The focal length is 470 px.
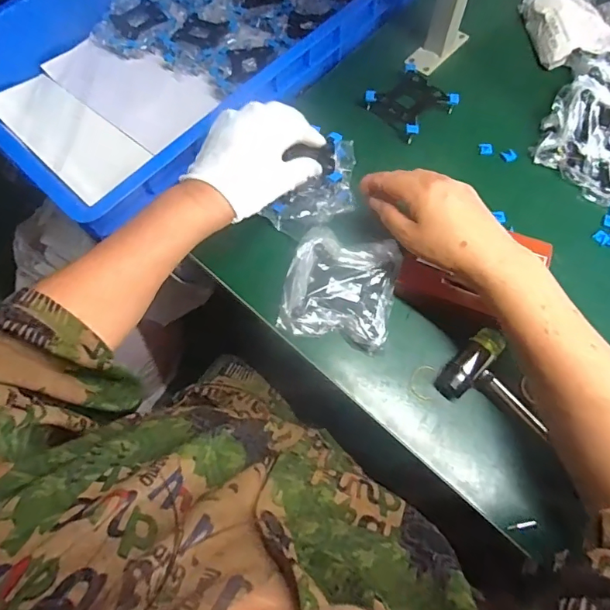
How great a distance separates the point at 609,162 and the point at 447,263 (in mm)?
277

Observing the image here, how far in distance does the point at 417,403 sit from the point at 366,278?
0.13 meters

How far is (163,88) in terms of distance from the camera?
0.68 meters

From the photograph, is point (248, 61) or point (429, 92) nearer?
point (429, 92)

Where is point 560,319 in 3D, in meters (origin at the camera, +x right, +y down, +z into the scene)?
(0.193, 0.009, 0.371)

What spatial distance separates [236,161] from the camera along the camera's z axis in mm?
433

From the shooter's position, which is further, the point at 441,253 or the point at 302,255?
the point at 302,255

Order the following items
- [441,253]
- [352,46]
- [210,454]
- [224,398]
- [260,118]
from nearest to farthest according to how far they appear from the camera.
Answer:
[210,454] < [441,253] < [260,118] < [224,398] < [352,46]

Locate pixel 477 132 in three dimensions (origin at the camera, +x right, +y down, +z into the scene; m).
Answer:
(0.216, -0.217, 0.576)

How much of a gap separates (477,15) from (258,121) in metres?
0.42

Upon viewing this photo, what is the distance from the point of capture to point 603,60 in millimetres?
526

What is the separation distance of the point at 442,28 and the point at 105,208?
0.47 metres

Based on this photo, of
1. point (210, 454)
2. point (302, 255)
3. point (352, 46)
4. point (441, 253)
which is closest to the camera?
point (210, 454)

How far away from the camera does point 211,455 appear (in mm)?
318

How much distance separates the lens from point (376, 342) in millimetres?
475

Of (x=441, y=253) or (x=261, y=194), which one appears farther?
(x=261, y=194)

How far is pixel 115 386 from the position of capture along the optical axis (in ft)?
1.33

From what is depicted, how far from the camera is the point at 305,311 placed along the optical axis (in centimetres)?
48.3

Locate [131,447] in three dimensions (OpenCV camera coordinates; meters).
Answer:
(-0.102, 0.082, 0.290)

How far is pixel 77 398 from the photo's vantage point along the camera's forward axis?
0.37m

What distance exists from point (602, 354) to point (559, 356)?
30 millimetres

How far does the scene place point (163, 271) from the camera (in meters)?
0.42

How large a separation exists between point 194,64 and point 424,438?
582 millimetres
